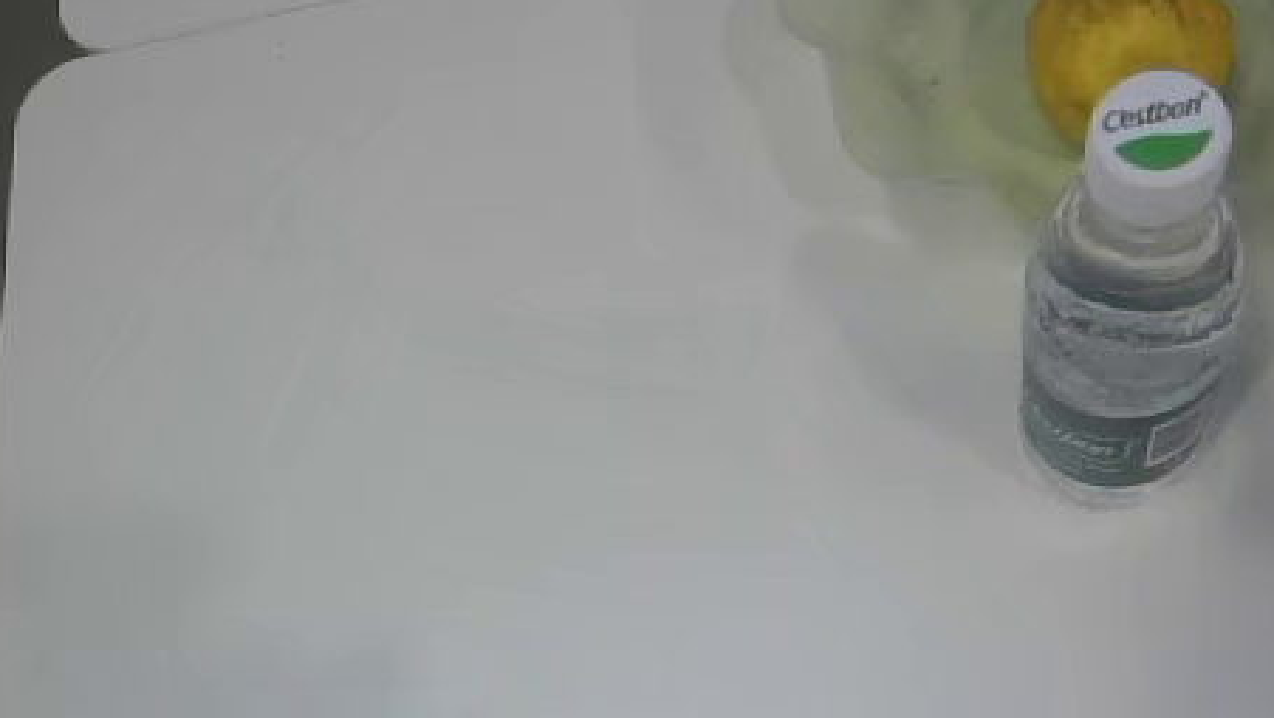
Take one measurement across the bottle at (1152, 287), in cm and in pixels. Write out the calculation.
True size ≈ 5.5 cm
Edges: (1028, 283), (1242, 290)
Apparent size = √((1242 − 1028)² + (290 − 283)²) = 214 px
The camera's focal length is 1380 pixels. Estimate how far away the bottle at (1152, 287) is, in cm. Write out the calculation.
Depth = focal length × true size ÷ apparent size = 1380 × 5.5 ÷ 214 = 35.5 cm
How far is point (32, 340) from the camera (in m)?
0.57
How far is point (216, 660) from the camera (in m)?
0.51
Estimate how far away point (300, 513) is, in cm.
52.0
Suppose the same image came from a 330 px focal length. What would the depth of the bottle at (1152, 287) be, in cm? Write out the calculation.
Depth = focal length × true size ÷ apparent size = 330 × 5.5 ÷ 214 = 8.5 cm
